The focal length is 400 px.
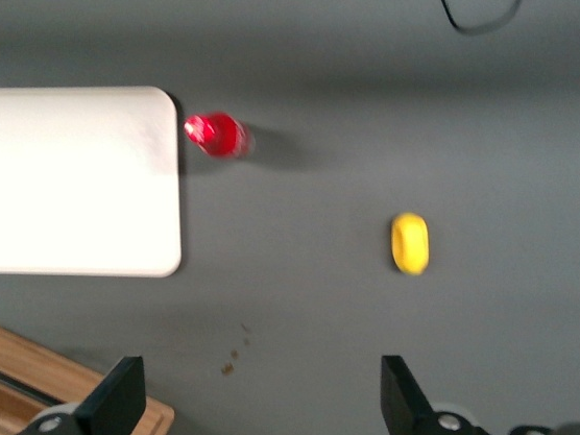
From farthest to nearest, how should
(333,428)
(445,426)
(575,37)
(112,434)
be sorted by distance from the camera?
(333,428) > (575,37) > (112,434) > (445,426)

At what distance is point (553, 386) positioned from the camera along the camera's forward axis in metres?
0.602

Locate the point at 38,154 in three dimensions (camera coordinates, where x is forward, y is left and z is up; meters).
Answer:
(0.579, 0.368, 0.092)

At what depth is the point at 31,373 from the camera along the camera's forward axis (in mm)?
560

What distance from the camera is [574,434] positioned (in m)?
0.105

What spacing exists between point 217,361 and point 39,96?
0.468m

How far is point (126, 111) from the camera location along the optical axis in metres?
0.567

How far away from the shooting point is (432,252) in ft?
1.906

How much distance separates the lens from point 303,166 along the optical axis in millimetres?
571

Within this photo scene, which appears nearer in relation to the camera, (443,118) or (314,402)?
(443,118)

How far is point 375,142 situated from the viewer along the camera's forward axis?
563 mm

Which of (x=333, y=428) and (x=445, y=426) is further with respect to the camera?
(x=333, y=428)

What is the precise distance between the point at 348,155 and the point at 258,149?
0.419 ft

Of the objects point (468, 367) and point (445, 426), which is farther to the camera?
point (468, 367)

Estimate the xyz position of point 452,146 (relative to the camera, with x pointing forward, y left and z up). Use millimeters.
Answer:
(561, -225, 98)

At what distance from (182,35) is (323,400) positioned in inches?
22.54

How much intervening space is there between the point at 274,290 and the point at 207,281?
102 millimetres

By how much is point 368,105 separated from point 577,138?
11.42 inches

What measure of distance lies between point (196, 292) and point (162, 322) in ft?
0.242

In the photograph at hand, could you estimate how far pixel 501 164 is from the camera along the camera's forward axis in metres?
0.563

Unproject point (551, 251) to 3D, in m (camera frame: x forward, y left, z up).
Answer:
(0.576, -0.374, -0.049)

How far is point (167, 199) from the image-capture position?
0.581 metres

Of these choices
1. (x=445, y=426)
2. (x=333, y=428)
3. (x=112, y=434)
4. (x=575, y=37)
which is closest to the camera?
(x=445, y=426)
